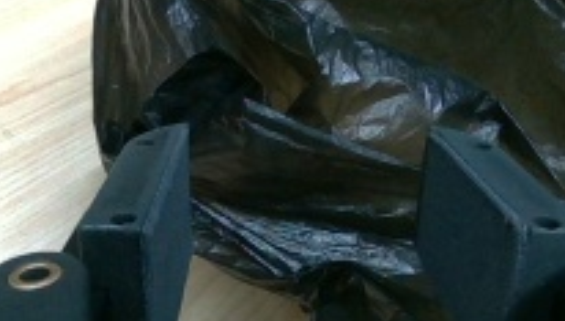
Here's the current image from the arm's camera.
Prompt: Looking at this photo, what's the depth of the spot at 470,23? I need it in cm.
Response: 14.3cm.

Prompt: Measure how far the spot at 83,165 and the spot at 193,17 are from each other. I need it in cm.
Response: 11.2cm.

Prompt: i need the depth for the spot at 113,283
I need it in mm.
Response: 75mm.

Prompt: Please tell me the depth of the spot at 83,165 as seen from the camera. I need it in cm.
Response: 23.1cm.

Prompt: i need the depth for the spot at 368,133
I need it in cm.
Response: 11.8cm.

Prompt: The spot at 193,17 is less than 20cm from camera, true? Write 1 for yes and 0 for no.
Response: 1

